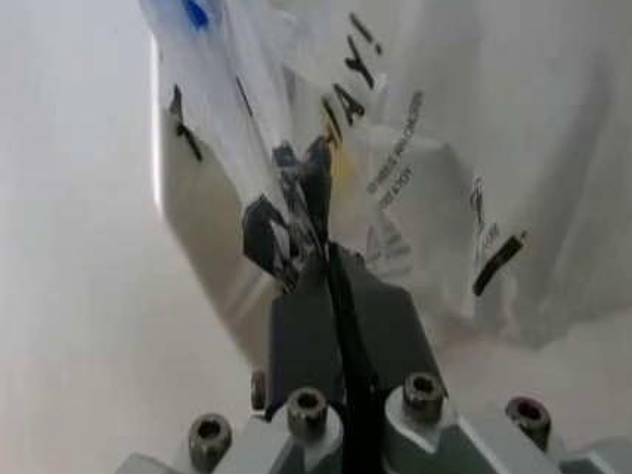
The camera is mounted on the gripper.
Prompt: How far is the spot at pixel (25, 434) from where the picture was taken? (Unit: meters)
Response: 0.645 meters

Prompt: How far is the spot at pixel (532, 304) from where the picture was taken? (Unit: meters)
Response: 0.378 meters

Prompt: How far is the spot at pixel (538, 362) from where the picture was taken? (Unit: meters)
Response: 0.428 meters

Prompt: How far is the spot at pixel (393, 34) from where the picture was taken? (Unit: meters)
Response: 0.347 meters

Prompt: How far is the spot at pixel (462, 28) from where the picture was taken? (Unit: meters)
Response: 0.331 meters

